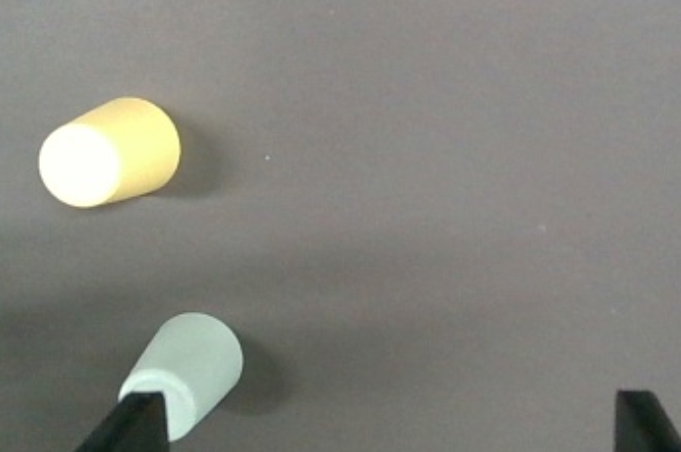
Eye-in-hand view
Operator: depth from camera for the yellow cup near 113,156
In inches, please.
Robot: 19.9 in
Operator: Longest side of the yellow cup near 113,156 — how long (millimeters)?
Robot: 100 mm
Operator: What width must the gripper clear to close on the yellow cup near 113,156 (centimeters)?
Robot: 6.7 cm
